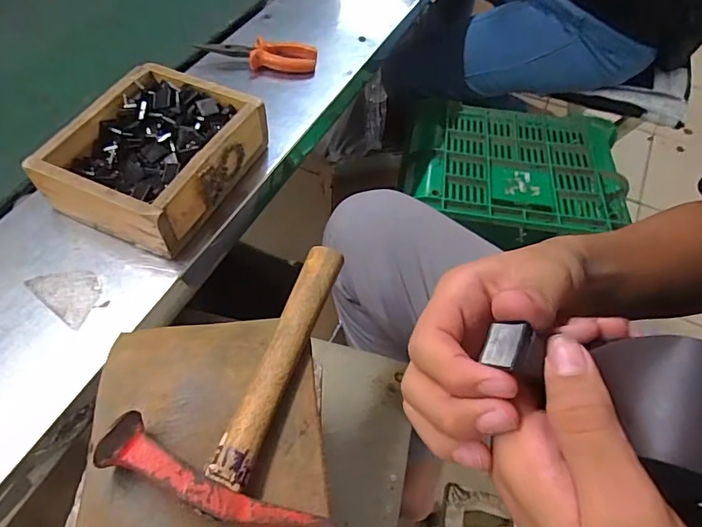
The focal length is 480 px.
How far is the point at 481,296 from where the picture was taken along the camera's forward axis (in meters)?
0.231

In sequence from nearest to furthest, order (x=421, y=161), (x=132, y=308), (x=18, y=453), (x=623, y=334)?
(x=623, y=334)
(x=18, y=453)
(x=132, y=308)
(x=421, y=161)

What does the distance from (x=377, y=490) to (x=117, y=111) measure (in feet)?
1.480

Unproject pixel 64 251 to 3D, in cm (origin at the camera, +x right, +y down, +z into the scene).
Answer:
(-26.7, -1.1, 43.8)

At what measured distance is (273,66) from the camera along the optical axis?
608 millimetres

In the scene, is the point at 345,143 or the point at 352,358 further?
the point at 345,143

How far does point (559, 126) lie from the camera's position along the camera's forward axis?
92.5 cm

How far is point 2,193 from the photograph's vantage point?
506mm

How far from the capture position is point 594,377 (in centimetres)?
17.9

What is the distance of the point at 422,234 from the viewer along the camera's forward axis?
53.7cm

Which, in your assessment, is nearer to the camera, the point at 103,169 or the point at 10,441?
the point at 10,441

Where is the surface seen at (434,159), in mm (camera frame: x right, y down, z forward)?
(149, -186, 856)

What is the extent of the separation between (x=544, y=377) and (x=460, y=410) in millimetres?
34

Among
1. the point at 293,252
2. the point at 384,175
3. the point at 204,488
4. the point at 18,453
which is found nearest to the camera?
the point at 204,488

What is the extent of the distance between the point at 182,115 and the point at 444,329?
1.302ft

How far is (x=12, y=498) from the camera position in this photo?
34.8 centimetres

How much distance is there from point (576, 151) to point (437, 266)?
51.9cm

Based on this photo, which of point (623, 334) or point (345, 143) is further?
point (345, 143)

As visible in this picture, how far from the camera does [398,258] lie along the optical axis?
52.9 centimetres

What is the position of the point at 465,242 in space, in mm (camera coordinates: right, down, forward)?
(126, -23, 534)

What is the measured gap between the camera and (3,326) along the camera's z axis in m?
0.393

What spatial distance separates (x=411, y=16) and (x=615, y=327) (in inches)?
26.91

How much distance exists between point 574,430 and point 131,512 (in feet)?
0.858
